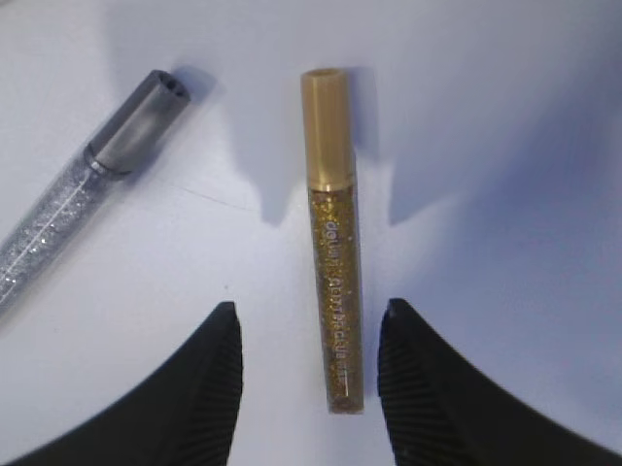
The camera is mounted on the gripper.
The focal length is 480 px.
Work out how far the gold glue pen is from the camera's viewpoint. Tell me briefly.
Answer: I'd estimate 15 cm.
